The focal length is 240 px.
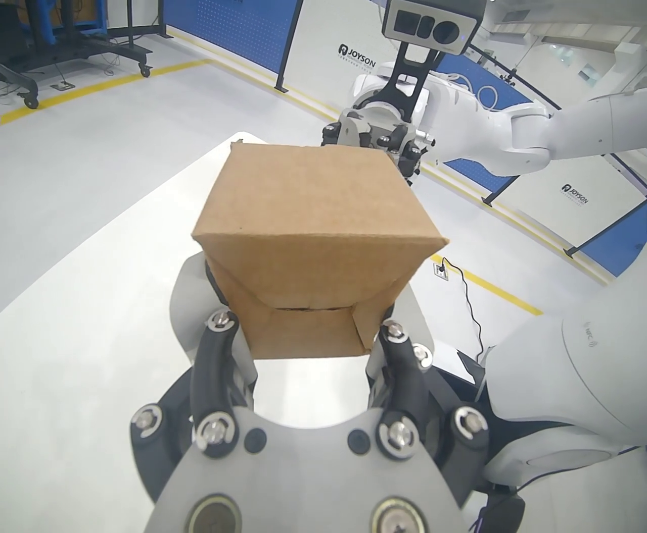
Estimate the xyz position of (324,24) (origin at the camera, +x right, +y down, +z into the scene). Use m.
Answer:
(0.149, -2.422, 2.236)

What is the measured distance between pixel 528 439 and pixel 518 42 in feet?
14.654

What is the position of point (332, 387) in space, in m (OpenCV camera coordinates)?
(0.036, 0.180, 0.372)

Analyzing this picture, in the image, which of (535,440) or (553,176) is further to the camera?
(553,176)

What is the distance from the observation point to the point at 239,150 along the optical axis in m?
0.102

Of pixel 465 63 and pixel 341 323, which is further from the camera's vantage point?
pixel 465 63

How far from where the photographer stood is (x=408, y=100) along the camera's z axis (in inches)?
9.56

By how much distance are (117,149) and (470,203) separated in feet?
10.928

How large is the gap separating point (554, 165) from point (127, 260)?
385.4 centimetres

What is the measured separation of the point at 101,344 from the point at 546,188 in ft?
13.204

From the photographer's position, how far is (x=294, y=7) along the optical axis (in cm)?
218.5

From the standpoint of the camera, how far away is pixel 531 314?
74.15 inches

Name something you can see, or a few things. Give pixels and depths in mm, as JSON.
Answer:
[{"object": "carton", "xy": [313, 221], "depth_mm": 67}]

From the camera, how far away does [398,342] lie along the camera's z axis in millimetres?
87

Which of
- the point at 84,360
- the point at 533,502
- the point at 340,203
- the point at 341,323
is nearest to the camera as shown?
the point at 340,203

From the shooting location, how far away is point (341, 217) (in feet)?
0.228

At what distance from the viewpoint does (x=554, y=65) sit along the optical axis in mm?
2340

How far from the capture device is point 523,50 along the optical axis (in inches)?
101.87
